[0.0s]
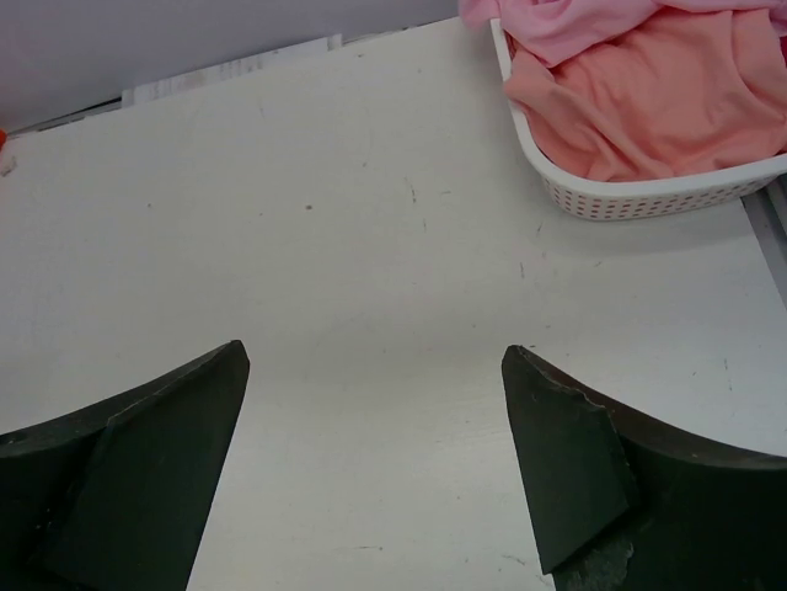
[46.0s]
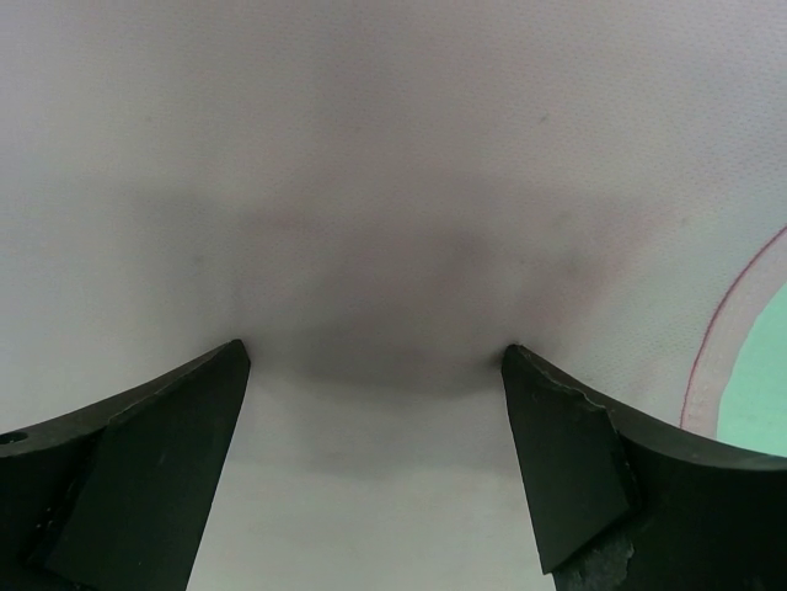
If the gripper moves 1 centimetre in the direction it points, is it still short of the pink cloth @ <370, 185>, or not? yes
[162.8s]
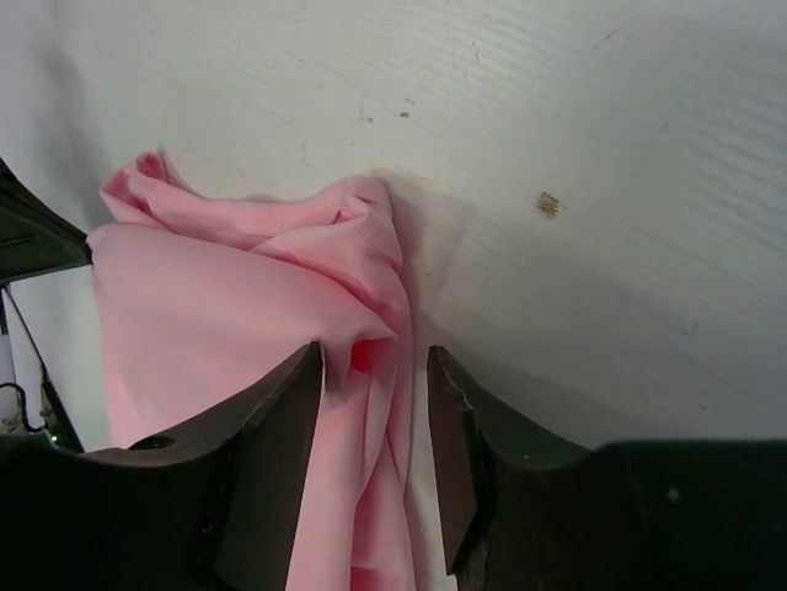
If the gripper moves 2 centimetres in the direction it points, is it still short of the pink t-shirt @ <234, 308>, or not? yes
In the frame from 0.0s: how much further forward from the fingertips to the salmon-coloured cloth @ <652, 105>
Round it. ~27 centimetres
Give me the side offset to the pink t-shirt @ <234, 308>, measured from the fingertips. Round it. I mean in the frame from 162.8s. left 5 centimetres
